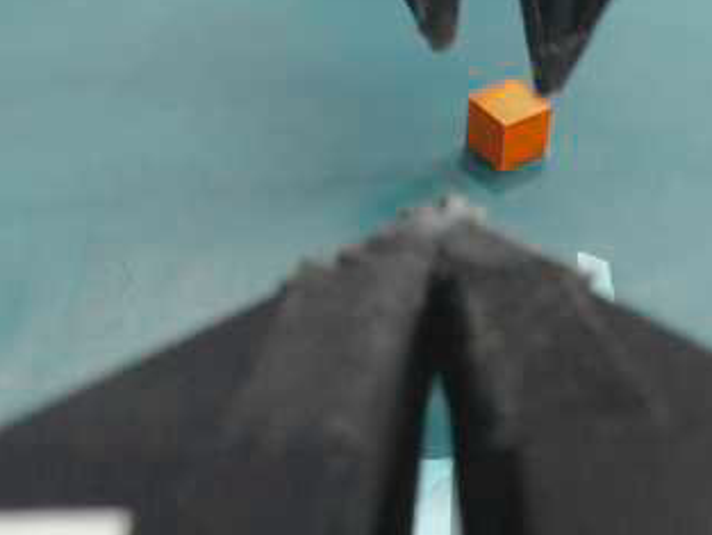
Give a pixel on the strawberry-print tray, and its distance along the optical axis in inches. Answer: The camera can't see the strawberry-print tray from here.
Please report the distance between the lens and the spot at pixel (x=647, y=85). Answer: approximately 23.6 inches
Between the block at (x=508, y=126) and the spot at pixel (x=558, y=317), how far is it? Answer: approximately 17.8 inches
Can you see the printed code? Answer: no
